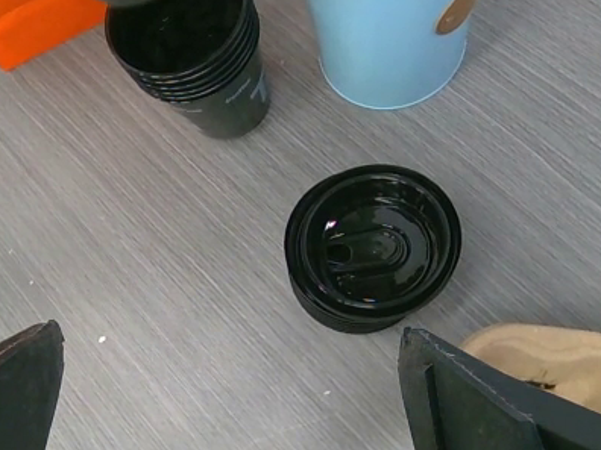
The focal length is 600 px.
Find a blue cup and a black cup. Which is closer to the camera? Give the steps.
Blue cup: pixel (392, 21), depth ≈ 32.8 cm
Black cup: pixel (185, 44), depth ≈ 40.0 cm
Compare the depths: 32.8 < 40.0
Closer: blue cup
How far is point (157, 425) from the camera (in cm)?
42.6
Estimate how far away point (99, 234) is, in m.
0.470
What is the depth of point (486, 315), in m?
0.384
